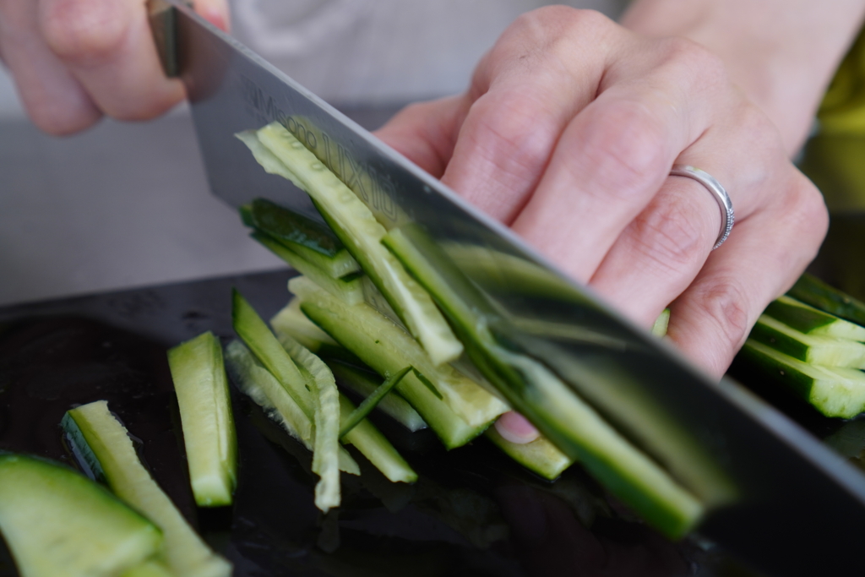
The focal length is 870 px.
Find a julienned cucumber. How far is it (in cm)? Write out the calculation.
Pixel: (545, 394)
Edge pixels: (389, 232), (685, 531)
Size in the image = sqrt((685 - 389)**2 + (531 - 232)**2) = 421 px
Physical size ~ 7.2 cm
Distance from the camera = focal length * physical size / size in the image = 870 * 7.2 / 421 = 14.9 cm
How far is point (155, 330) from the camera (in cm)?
22.0
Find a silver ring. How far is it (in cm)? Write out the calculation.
Pixel: (715, 193)
Edge pixels: (686, 165), (731, 229)
Size in the image = sqrt((731 - 686)**2 + (229 - 165)**2) = 78 px
Physical size ~ 1.6 cm
Distance from the camera = focal length * physical size / size in the image = 870 * 1.6 / 78 = 17.8 cm
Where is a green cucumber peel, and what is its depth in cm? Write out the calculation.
Pixel: (371, 401)
Edge pixels: (339, 434), (410, 367)
Size in the image = sqrt((410 - 339)**2 + (434 - 367)**2) = 98 px
Physical size ~ 2.0 cm
Distance from the camera = focal length * physical size / size in the image = 870 * 2.0 / 98 = 17.8 cm
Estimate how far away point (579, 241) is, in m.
0.157
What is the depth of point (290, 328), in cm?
21.5
